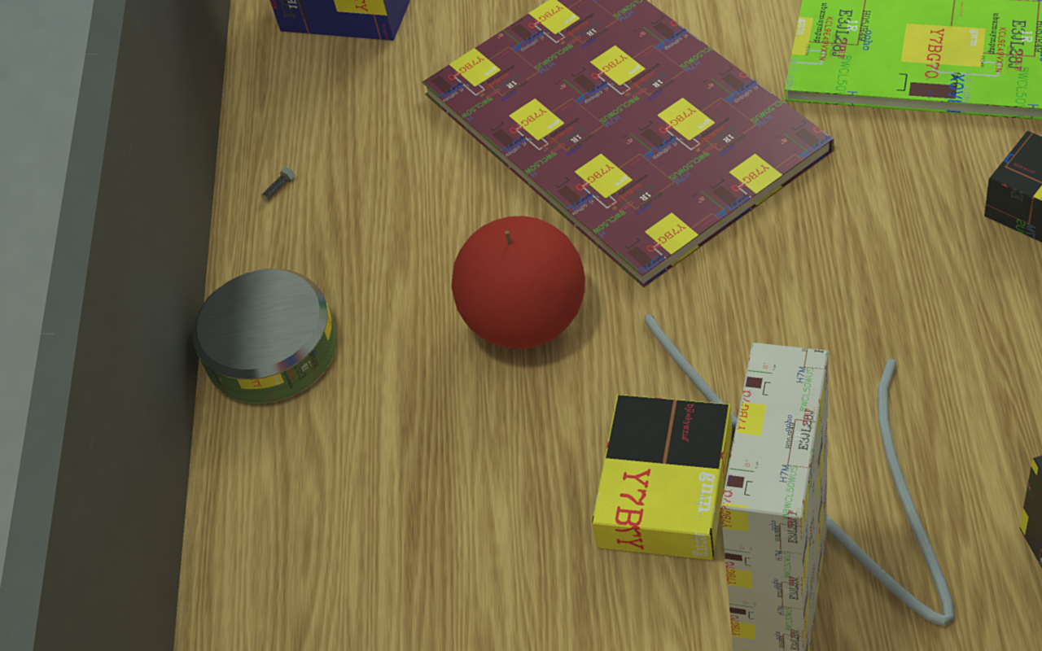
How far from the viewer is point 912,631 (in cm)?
90.2

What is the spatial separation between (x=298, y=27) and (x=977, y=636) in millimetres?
655

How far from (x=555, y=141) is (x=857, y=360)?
0.258 m

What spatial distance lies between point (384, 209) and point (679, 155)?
0.198m

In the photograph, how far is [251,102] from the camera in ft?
3.977

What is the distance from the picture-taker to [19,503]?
804 mm

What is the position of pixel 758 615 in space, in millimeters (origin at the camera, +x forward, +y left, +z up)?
(837, -117, -143)

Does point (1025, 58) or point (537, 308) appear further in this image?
point (1025, 58)

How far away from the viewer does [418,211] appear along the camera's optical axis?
1.128 meters

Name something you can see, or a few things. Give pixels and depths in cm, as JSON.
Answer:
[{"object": "can", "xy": [264, 335], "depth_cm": 103.8}, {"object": "bolt", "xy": [278, 183], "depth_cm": 115.2}]

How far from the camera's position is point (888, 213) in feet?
3.519

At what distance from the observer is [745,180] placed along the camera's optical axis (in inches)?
42.85

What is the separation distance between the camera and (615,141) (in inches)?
44.24

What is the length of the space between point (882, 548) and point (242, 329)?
0.404 meters

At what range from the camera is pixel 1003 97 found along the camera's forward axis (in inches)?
43.42

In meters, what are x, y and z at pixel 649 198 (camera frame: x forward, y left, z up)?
(1.090, -0.082, 0.081)

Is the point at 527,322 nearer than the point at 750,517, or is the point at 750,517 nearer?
the point at 750,517

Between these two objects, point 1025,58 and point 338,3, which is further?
point 338,3
